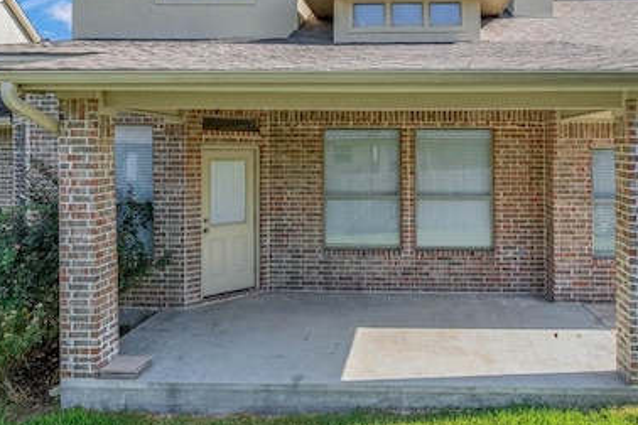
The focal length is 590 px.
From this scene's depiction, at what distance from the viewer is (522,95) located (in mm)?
5328

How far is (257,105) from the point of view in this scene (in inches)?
224

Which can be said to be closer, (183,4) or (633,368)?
(633,368)

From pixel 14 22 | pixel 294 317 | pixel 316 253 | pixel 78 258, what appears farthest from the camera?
pixel 14 22

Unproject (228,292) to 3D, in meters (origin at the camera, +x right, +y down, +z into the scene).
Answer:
(-1.32, 1.15, 8.68)

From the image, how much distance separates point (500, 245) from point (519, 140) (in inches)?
61.1

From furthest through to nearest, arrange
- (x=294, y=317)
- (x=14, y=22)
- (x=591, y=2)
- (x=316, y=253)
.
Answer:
1. (x=14, y=22)
2. (x=591, y=2)
3. (x=316, y=253)
4. (x=294, y=317)

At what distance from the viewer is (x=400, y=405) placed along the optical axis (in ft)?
17.9

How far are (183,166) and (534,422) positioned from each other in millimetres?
5115

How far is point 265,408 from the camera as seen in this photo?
17.9 feet

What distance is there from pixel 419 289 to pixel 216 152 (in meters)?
3.61

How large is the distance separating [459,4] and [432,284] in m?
4.06

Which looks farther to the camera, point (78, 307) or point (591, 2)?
point (591, 2)

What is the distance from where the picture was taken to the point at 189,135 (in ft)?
26.1

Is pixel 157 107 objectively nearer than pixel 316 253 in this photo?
Yes

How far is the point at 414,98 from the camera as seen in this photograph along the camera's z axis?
539 cm

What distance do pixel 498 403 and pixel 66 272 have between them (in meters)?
4.06

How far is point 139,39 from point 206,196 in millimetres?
2560

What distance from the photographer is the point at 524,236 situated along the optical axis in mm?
8866

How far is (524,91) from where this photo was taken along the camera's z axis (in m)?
5.27

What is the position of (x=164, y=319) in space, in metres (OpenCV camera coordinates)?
(-1.96, 1.34, 7.54)

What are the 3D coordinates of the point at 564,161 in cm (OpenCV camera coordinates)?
(336, -73, 828)

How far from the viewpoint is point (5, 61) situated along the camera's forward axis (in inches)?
283
